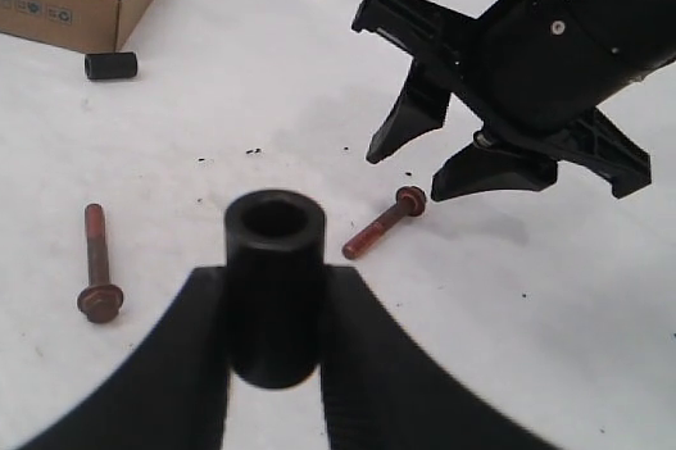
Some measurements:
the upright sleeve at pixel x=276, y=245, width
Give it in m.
That'd be about 0.02 m.
